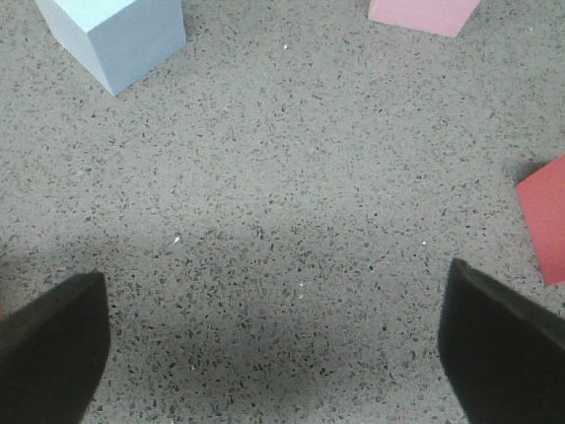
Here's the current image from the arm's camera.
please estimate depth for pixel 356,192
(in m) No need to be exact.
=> 0.29 m
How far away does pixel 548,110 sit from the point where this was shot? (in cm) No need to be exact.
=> 32 cm
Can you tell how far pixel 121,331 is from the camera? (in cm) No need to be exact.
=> 25 cm
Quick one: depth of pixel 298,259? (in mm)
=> 275 mm
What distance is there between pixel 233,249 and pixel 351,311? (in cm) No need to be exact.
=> 7 cm
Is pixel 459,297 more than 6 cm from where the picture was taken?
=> Yes
